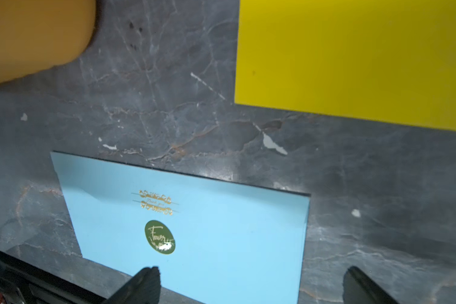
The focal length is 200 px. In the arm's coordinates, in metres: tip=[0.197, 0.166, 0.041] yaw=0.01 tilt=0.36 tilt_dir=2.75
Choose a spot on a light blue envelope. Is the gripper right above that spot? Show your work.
Light blue envelope: at (221, 233)
Spot straight below the gripper: (270, 229)
Gap right in the image ~ -0.036 m
Gap up in the image ~ -0.012 m
Image right, in the arm's axes = (cos(yaw), sin(yaw)) = (cos(0.01), sin(0.01)) = (1.000, 0.010)
Image up, in the arm's axes = (-sin(yaw), cos(yaw)) = (-0.010, 1.000)
Move = gap right * image right + gap up * image up = -0.036 * (1.000, 0.010) + (-0.012) * (-0.010, 1.000) = (-0.036, -0.012) m
Goal = tip + move = (0.197, 0.166) + (-0.036, -0.012) = (0.161, 0.154) m
Distance to move = sqrt((-0.036)**2 + (-0.012)**2) = 0.038 m
Lined up (within 0.02 m)? 0.038 >= 0.02, so no
